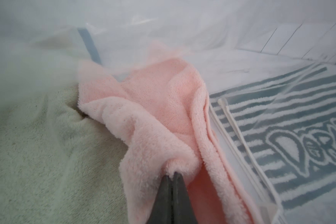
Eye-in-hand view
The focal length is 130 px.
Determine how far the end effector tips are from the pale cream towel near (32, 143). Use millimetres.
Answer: about 188 millimetres
